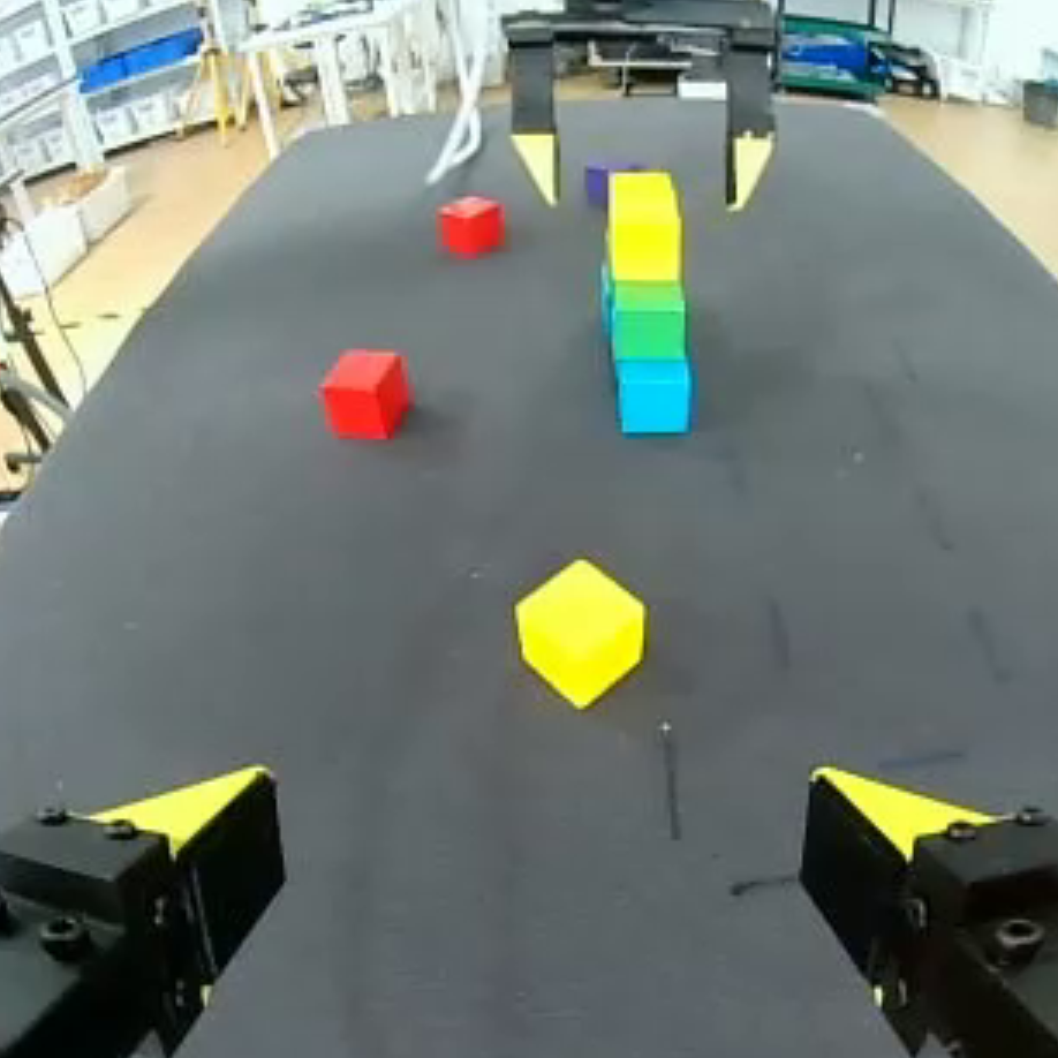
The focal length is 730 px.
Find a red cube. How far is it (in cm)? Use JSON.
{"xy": [364, 392], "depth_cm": 32.0}
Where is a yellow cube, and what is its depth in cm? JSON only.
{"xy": [582, 627], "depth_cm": 22.4}
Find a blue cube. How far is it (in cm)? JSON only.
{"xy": [651, 385], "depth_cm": 31.4}
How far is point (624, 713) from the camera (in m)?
0.24
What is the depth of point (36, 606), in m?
0.28
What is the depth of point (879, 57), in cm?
320.2
